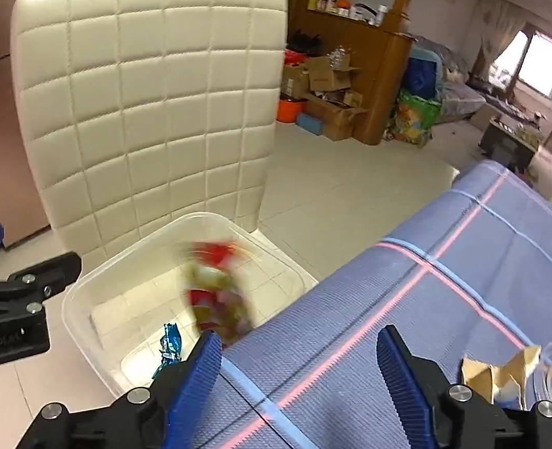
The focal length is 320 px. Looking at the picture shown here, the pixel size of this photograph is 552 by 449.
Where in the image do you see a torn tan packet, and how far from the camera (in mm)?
(500, 373), 150 mm

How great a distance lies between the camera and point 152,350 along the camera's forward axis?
436 mm

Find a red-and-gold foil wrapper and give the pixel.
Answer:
[216,293]

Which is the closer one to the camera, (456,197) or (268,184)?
(456,197)

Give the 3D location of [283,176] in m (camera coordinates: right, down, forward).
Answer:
(0.041, -0.260, 1.728)

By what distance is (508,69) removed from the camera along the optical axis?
393.9 centimetres

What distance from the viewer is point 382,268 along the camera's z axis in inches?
8.66

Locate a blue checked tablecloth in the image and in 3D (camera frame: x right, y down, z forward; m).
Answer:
(479, 293), at (0.163, 0.052, 0.212)

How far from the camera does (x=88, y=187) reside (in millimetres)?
365

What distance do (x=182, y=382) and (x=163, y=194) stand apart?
423mm

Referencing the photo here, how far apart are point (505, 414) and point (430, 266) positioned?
0.179m

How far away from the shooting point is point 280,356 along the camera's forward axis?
15.9 cm

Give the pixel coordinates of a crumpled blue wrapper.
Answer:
(169, 345)

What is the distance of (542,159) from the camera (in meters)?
3.510

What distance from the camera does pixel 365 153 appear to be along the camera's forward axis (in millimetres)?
2109

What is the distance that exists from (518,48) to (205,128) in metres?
6.025

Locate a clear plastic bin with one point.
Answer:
(79,339)

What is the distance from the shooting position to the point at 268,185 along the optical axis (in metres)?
1.645

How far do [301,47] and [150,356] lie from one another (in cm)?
226.4

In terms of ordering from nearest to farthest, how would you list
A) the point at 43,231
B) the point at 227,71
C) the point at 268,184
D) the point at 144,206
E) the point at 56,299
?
1. the point at 227,71
2. the point at 144,206
3. the point at 56,299
4. the point at 43,231
5. the point at 268,184

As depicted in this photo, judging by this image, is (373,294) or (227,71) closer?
(373,294)

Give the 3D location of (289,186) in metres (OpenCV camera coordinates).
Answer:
(0.072, -0.201, 1.664)
